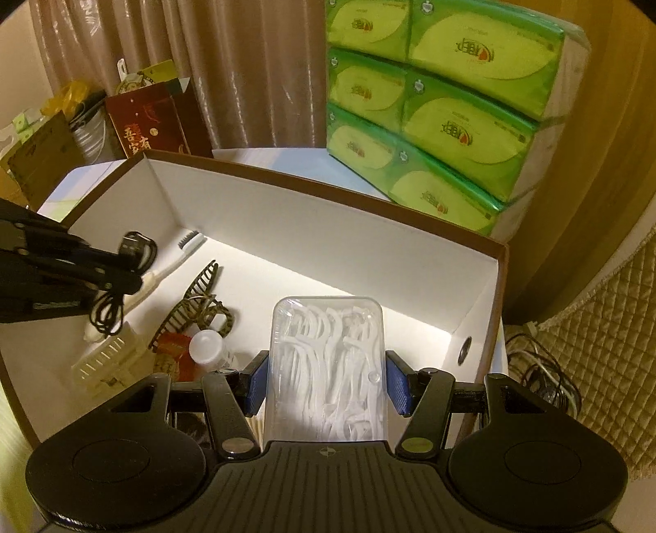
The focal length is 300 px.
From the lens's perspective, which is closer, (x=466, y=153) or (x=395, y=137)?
(x=466, y=153)

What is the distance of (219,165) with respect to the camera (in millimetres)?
222

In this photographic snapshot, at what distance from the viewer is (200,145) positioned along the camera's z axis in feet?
1.168

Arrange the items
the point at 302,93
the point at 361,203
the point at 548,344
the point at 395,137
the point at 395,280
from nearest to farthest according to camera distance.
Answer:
the point at 361,203, the point at 395,280, the point at 395,137, the point at 548,344, the point at 302,93

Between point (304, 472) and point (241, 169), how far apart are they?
0.214 meters

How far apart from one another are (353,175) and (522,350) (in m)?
0.508

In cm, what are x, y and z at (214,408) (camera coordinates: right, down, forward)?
(-2.9, 3.2, 7.1)

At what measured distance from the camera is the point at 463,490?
0.042m

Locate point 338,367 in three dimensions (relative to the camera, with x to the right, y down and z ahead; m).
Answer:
(0.005, 0.033, 0.118)

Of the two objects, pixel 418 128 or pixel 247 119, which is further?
pixel 247 119

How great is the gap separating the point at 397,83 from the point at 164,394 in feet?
0.996

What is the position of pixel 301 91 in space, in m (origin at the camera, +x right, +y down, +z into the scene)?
(-0.100, -0.776, 1.066)

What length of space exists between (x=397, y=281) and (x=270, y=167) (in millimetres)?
262

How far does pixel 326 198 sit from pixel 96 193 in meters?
0.226

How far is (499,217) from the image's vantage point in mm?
232

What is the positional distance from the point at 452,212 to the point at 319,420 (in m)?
0.238

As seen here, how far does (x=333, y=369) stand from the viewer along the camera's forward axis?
4.64 inches

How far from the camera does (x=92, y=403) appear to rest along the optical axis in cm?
20.7

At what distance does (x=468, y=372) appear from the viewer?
0.149 meters

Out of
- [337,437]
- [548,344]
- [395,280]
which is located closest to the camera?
[337,437]

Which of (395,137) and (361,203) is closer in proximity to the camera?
(361,203)

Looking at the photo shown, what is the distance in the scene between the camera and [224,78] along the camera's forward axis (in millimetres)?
1014

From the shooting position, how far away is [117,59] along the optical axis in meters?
0.856
